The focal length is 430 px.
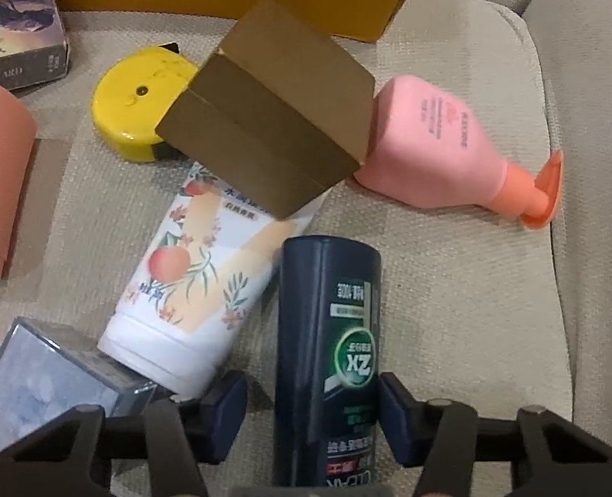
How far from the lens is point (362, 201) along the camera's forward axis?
18.6 centimetres

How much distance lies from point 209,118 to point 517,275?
16.1 cm

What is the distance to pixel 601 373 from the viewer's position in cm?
18.3

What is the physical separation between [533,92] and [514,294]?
0.516 ft

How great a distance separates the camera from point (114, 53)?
0.19m

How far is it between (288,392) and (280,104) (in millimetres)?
91

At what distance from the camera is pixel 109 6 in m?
0.20

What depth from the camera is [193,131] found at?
0.437 feet

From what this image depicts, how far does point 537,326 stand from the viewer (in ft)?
0.64

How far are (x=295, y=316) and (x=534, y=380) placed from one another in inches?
5.19

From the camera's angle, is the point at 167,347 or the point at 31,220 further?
the point at 31,220

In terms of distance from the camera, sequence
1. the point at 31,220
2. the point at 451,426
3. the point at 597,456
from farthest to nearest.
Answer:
1. the point at 31,220
2. the point at 451,426
3. the point at 597,456

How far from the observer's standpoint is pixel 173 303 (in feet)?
0.45

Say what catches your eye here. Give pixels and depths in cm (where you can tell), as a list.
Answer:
- gold box (267, 120): 12.6 cm
- pink pump bottle (440, 149): 15.6 cm
- peach-print tube (198, 288): 14.2 cm
- dark blue bottle (327, 328): 13.8 cm
- clear cube (42, 386)
- yellow tape measure (140, 103): 16.4 cm

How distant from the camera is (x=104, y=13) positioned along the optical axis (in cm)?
19.9

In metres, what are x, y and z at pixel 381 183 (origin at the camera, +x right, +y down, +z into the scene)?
(0.031, -0.027, 0.176)

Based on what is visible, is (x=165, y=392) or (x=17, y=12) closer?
(x=165, y=392)

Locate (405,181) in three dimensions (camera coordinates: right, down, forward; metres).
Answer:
(0.040, -0.027, 0.171)
